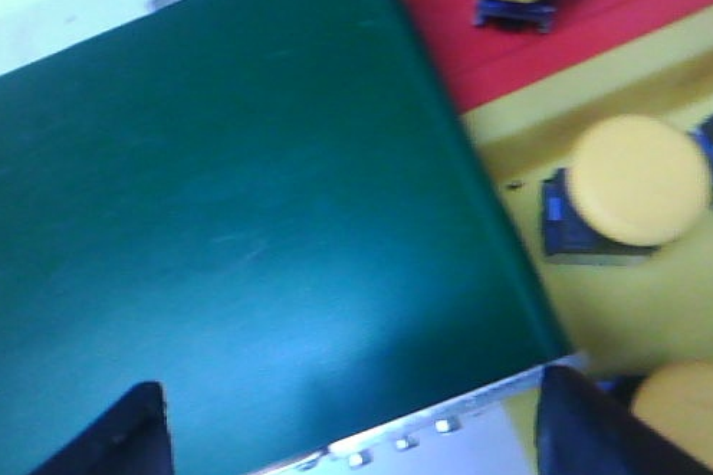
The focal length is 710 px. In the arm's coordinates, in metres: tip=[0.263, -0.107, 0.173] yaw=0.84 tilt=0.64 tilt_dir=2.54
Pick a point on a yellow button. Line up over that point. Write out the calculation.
Yellow button: pixel (640, 179)
Going straight down, the gripper lands at: (393, 431)
Offset right in the image ≈ 0.072 m
Offset up in the image ≈ 0.068 m
Image right, in the arm's axes = (cos(yaw), sin(yaw)) = (cos(0.84), sin(0.84)) = (0.667, 0.745)
Image up, in the arm's axes = (-sin(yaw), cos(yaw)) = (-0.745, 0.667)
Move = offset right * image right + offset up * image up = 0.072 * (0.667, 0.745) + 0.068 * (-0.745, 0.667) = (-0.003, 0.099) m
Goal = tip + move = (0.263, -0.107) + (-0.003, 0.099) = (0.260, -0.008) m
Length of the move = sqrt((-0.003)^2 + 0.099^2) = 0.099 m
Lined up to begin with (within 0.02 m)? 0.099 >= 0.02, so no
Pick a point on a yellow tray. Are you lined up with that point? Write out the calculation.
Yellow tray: pixel (700, 301)
Going straight down, the gripper lands at: (393, 431)
Offset right in the image ≈ 0.114 m
Offset up in the image ≈ 0.045 m
Image right, in the arm's axes = (cos(yaw), sin(yaw)) = (cos(0.84), sin(0.84)) = (0.667, 0.745)
Image up, in the arm's axes = (-sin(yaw), cos(yaw)) = (-0.745, 0.667)
Move = offset right * image right + offset up * image up = 0.114 * (0.667, 0.745) + 0.045 * (-0.745, 0.667) = (0.043, 0.115) m
Goal = tip + move = (0.263, -0.107) + (0.043, 0.115) = (0.306, 0.008) m
Length of the move = sqrt(0.043^2 + 0.115^2) = 0.123 m
Lined up (within 0.02 m)? 0.123 >= 0.02, so no
